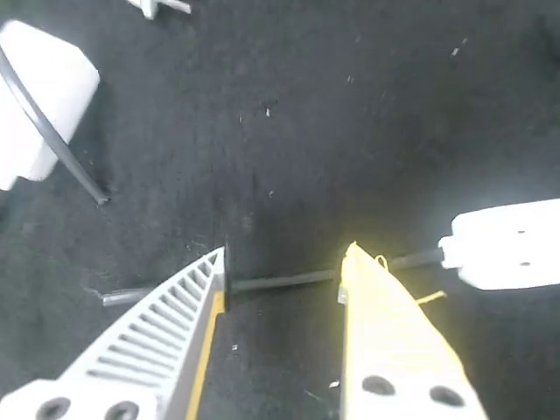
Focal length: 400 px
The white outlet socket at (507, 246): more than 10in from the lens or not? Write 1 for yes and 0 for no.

0

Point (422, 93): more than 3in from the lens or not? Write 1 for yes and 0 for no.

1

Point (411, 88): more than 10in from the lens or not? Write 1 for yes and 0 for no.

0

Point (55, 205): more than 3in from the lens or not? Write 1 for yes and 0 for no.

1

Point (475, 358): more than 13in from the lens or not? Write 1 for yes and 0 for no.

0

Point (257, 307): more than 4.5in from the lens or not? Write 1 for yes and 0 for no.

1

